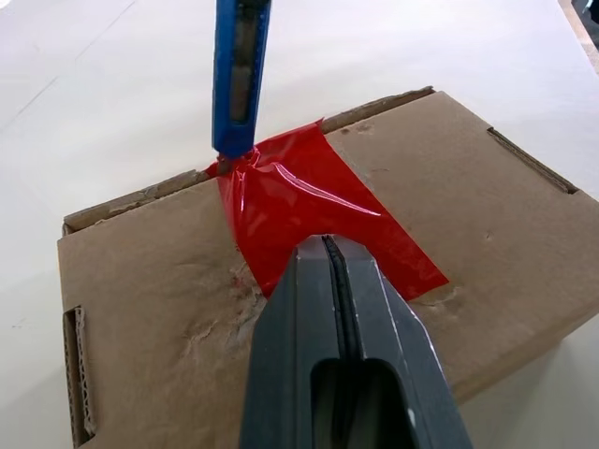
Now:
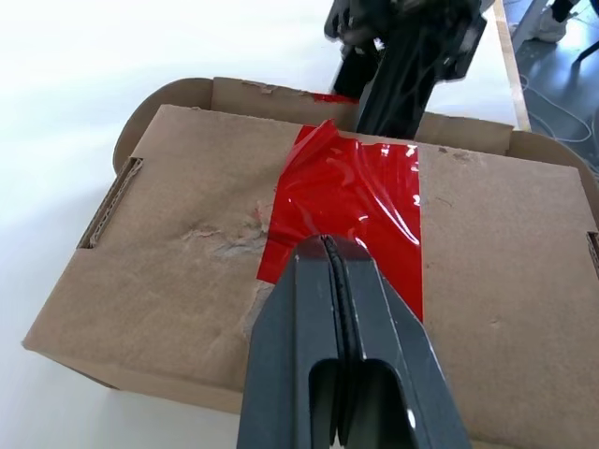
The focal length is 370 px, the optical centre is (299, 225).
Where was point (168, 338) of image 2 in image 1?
out of view
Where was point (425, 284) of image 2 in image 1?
moved
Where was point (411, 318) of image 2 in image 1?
on the gripper
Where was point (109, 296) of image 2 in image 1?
out of view
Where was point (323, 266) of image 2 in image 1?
on the gripper
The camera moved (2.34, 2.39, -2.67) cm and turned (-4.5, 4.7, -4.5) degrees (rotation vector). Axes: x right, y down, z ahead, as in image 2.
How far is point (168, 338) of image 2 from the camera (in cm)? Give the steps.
Same point in image 1: out of view, so can't triangulate
Estimated depth ≈ 9.6 cm
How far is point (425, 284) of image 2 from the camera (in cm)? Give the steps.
Same point in image 1: it moved, so can't triangulate
Estimated depth ≈ 10.6 cm
